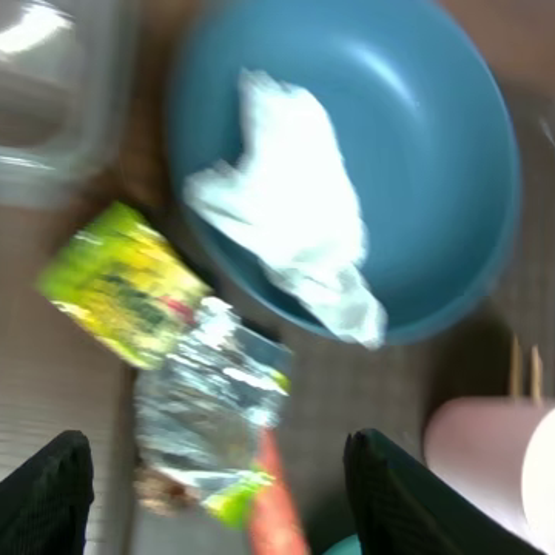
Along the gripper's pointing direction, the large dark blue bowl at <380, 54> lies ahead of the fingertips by 26 centimetres.
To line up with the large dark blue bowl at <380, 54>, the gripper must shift right.
